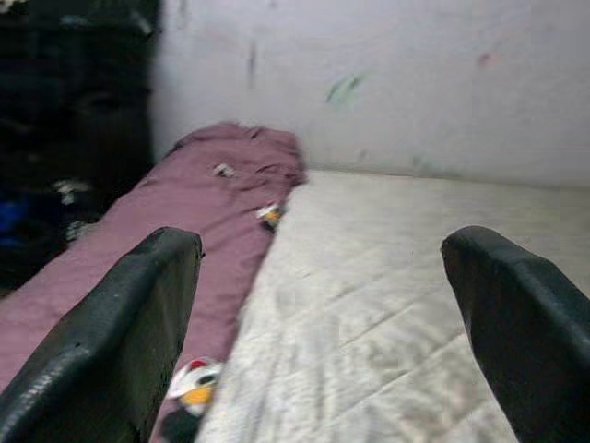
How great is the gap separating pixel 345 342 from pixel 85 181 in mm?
887

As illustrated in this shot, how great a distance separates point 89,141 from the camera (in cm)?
101.2

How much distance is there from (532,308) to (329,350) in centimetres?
54.5

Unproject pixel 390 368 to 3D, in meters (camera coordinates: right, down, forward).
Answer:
(0.139, 0.223, 0.549)

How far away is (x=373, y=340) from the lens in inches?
23.54

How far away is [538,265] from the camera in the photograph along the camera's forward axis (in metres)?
0.07

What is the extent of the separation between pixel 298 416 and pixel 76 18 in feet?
4.15

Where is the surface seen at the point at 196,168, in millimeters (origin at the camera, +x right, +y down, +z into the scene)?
(-290, -142, 1091)

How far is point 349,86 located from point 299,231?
1.791 ft

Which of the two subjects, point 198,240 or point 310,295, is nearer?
point 198,240

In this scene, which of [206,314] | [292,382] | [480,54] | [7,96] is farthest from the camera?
[480,54]

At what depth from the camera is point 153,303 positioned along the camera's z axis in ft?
0.23

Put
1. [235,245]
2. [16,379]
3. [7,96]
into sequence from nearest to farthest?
[16,379], [235,245], [7,96]

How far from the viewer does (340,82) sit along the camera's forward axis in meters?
1.18

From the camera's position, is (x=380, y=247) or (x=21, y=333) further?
(x=380, y=247)

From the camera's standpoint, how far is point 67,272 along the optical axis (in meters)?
0.73

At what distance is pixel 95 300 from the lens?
0.06 m

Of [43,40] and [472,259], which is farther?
[43,40]

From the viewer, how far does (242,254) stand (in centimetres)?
77.7

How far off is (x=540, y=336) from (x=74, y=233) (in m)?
1.24

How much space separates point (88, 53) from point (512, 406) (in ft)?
3.57

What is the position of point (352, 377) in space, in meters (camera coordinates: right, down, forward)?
(0.081, 0.229, 0.535)

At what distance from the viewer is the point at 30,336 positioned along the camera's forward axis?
0.57 m
